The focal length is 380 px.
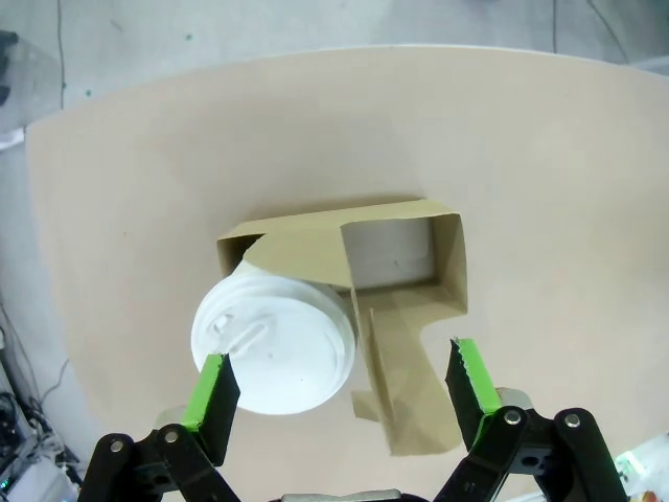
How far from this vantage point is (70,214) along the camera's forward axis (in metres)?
0.341

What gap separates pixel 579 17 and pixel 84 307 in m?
1.789

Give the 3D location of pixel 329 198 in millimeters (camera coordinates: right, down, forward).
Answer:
(-4, -54, 348)

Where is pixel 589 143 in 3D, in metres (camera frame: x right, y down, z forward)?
(0.284, -0.125, 0.342)

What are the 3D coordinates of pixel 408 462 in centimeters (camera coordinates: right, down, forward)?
(9.2, 25.5, 41.6)

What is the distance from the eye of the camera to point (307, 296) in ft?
0.702

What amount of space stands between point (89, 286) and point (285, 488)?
343 mm

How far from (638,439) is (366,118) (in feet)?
2.210

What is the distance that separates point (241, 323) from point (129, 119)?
0.847ft

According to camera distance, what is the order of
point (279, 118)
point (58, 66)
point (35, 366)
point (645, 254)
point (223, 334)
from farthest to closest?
point (35, 366), point (58, 66), point (645, 254), point (279, 118), point (223, 334)

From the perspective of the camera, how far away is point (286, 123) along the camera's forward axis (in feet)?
1.091

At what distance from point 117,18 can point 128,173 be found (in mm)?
1252

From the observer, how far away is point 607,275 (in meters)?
0.375

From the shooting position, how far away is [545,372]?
1.305 feet

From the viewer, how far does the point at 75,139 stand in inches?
12.78

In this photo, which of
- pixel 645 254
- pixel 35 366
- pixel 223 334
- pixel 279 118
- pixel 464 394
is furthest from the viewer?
pixel 35 366

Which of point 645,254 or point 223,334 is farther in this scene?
point 645,254

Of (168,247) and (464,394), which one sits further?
(168,247)

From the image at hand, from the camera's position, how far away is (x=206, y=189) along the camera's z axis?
34.2 centimetres

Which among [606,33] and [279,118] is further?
[606,33]

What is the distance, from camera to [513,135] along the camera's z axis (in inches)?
13.38

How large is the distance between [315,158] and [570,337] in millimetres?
359

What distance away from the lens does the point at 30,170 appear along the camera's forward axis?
32.8 cm
